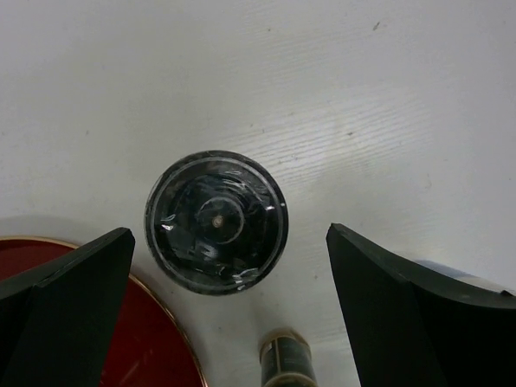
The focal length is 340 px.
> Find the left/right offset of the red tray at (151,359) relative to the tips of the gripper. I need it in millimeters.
68 millimeters to the left.
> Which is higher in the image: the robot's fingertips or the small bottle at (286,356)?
The robot's fingertips.
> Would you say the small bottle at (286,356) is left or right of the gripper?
Right.
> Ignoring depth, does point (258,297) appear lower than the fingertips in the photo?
Yes.
